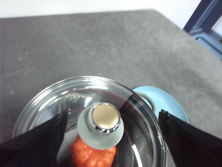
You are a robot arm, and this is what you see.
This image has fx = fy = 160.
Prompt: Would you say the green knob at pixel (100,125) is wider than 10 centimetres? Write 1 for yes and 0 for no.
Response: 0

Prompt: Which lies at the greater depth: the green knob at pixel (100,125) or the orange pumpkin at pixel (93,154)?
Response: The orange pumpkin, I'd say.

